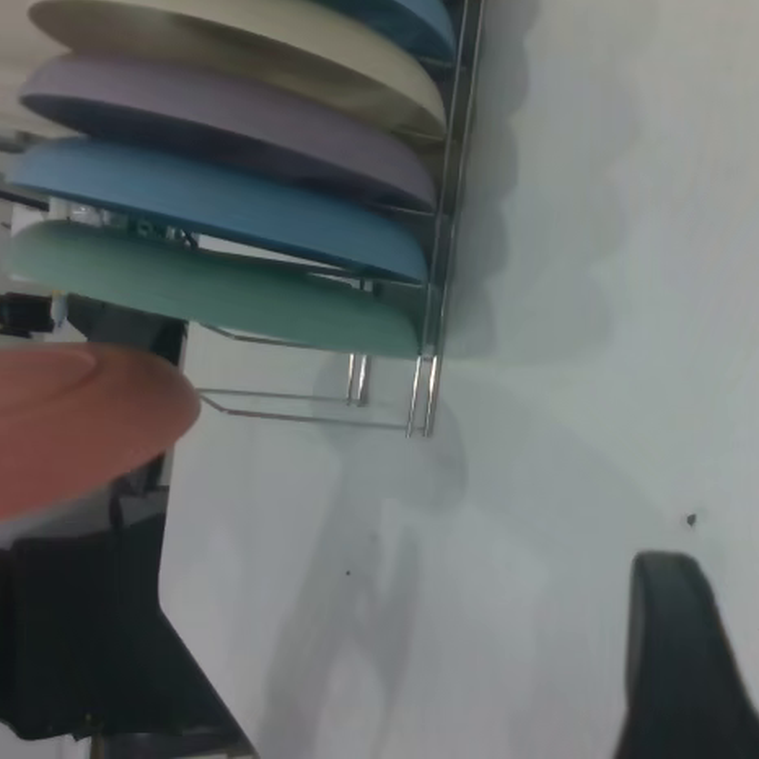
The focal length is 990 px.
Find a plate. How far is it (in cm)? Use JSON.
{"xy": [170, 189], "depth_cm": 36.7}
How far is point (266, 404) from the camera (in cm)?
72.5
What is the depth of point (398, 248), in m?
0.42
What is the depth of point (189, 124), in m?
0.36
